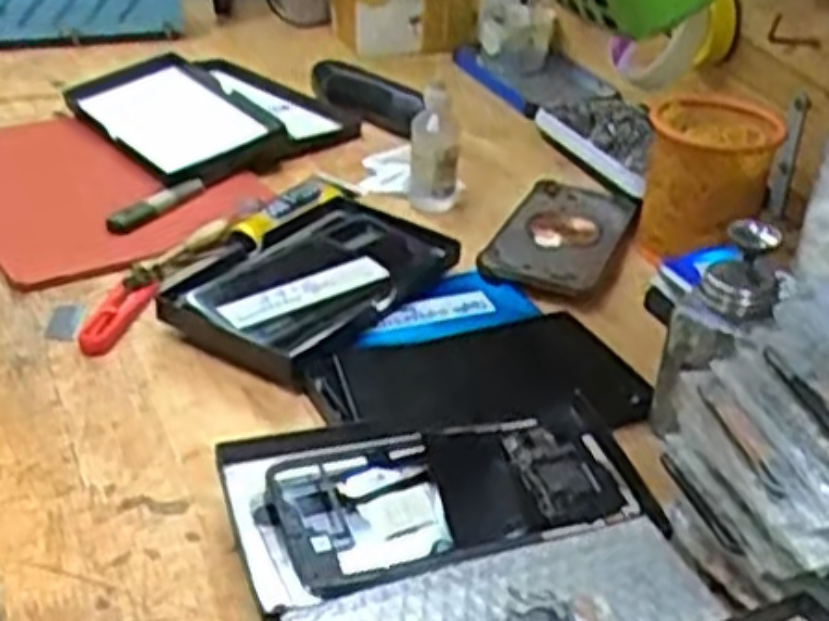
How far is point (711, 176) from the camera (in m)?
0.72
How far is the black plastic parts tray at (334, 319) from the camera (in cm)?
71.0
